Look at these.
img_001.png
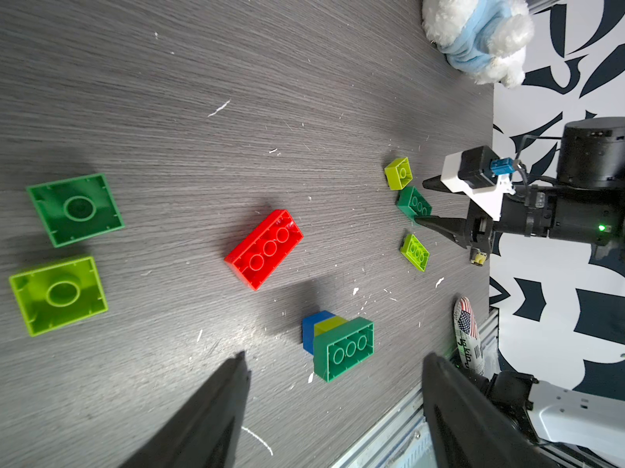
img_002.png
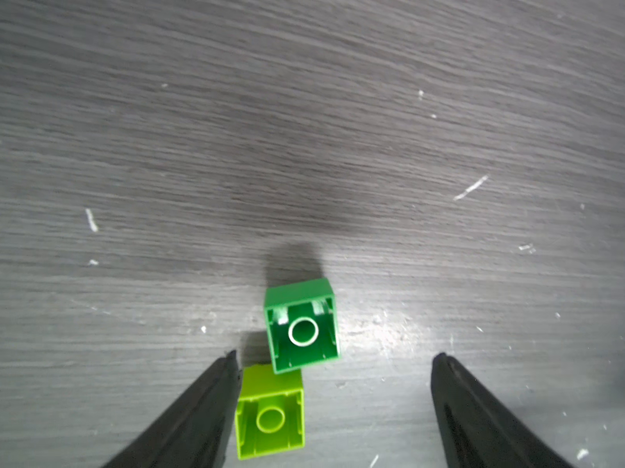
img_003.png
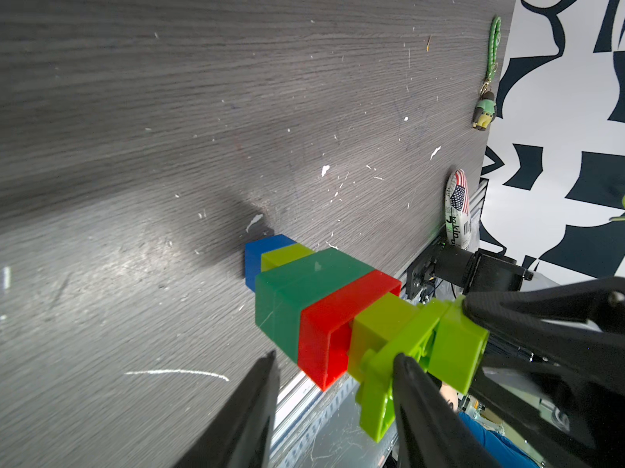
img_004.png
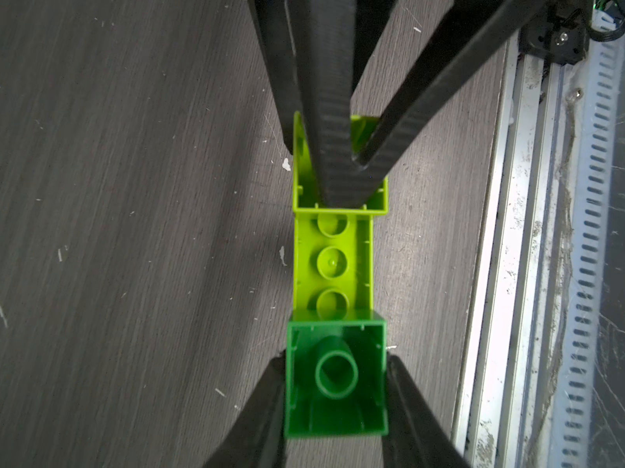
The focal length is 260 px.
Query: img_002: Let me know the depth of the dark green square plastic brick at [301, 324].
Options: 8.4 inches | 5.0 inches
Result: 5.0 inches
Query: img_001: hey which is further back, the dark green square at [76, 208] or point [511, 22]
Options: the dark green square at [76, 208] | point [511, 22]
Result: point [511, 22]
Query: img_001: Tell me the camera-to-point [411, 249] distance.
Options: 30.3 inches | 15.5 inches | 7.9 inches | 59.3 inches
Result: 15.5 inches
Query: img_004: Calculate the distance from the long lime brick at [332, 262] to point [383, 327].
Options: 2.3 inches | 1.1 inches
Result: 1.1 inches
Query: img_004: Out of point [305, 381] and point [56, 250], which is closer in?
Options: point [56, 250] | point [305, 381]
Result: point [305, 381]
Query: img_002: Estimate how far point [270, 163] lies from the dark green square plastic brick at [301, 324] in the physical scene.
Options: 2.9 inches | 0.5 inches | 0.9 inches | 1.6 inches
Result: 2.9 inches
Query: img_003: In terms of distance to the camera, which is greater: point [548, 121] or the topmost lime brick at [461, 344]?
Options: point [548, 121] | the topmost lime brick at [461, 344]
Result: point [548, 121]
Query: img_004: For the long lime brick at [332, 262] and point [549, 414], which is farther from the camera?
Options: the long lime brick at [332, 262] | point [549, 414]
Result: point [549, 414]
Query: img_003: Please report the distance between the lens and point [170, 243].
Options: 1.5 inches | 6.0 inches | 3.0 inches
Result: 6.0 inches
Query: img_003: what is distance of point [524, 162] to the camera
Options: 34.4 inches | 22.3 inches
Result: 22.3 inches
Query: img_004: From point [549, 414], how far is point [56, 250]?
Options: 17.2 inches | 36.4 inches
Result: 17.2 inches
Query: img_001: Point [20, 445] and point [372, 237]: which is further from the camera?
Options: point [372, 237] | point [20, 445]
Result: point [372, 237]
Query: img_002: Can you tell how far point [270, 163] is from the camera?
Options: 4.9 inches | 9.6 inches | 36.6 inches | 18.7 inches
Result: 4.9 inches
